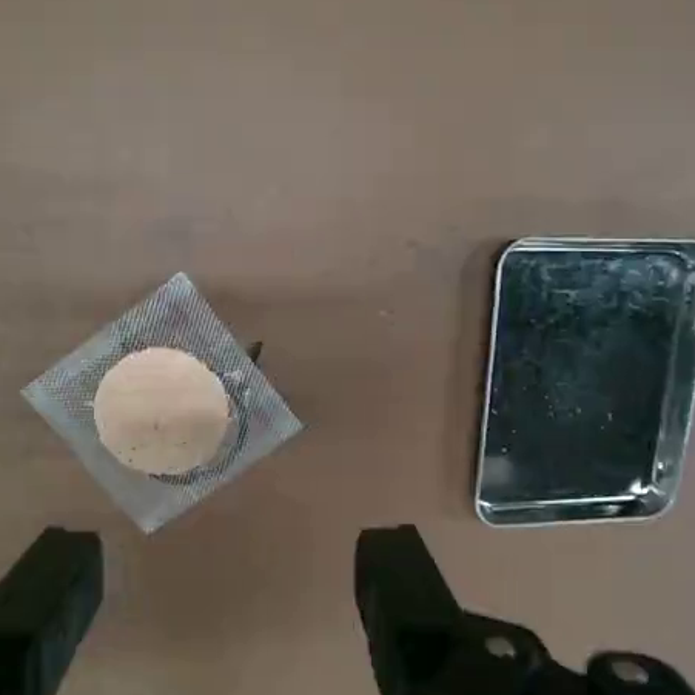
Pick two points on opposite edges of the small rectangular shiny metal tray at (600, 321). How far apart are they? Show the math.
Real span ≈ 26.3 cm
Opposite edges: (582, 519), (609, 240)
Apparent span = √((609 - 582)² + (519 - 240)²) = 280 px
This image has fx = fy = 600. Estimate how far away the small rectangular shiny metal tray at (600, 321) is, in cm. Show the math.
Depth = focal length · real span / apparent span = 600 · 26.3 / 280 = 56.4 cm
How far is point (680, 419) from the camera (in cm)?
55.0
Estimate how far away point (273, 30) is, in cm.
44.8
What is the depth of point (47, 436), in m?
0.494
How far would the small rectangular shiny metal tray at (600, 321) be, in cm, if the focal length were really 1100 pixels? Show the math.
Depth = focal length · real span / apparent span = 1100 · 26.3 / 280 = 103.3 cm
